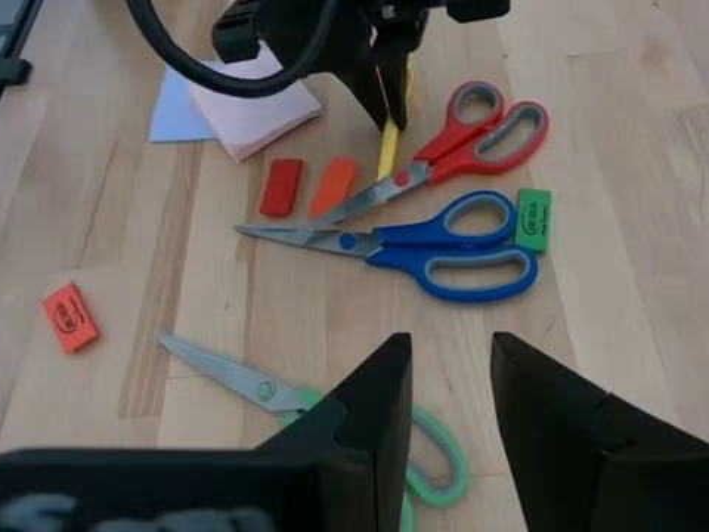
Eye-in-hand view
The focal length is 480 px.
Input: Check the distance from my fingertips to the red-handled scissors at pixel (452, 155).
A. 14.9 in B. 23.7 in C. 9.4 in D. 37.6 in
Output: C
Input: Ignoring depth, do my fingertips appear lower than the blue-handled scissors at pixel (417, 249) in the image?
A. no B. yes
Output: B
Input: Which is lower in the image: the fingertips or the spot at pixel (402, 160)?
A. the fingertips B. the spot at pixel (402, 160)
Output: A
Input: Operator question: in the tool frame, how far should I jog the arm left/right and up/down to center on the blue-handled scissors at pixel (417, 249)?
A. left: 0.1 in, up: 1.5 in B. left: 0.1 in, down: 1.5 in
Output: B
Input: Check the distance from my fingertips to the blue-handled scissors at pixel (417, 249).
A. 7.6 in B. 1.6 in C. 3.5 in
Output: A
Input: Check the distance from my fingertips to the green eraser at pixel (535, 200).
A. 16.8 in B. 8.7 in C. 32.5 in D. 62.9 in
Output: B
